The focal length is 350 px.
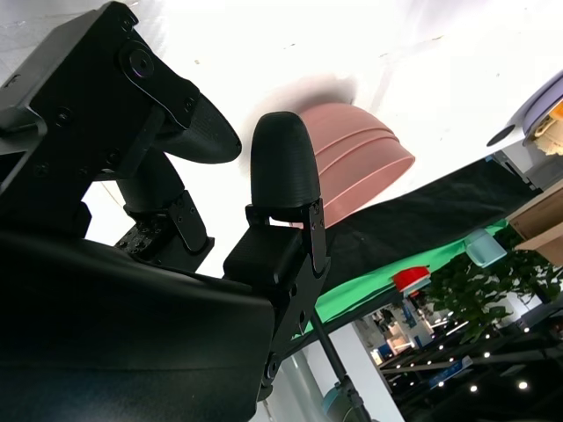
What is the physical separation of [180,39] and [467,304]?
4199 millimetres

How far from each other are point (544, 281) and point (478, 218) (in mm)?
3793

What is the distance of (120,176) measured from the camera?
78 mm

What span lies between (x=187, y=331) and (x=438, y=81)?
41.0 centimetres

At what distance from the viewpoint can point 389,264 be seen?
83.9 cm

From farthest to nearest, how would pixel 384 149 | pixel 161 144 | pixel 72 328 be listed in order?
1. pixel 384 149
2. pixel 161 144
3. pixel 72 328

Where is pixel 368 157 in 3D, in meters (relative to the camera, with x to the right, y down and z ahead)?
(0.068, -0.045, 0.282)

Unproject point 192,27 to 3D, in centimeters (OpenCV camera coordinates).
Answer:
(-5.4, -10.9, 20.2)

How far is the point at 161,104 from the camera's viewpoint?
0.084 meters

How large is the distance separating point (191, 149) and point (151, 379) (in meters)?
0.064

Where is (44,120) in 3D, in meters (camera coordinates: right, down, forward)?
(-0.044, -0.017, 0.062)

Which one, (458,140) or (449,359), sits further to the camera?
(449,359)

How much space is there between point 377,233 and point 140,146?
83.2 cm

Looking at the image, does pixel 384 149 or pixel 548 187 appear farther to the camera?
pixel 548 187

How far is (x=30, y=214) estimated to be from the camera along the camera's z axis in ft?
0.201

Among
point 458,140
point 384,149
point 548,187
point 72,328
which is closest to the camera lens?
point 72,328

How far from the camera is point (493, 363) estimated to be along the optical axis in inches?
177.63

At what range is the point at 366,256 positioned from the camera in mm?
850

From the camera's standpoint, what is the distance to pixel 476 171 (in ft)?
3.060

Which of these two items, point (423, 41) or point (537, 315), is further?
point (537, 315)

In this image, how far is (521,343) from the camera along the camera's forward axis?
170.30 inches

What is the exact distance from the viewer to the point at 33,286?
0.050m

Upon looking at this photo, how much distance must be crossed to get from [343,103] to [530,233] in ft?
6.390
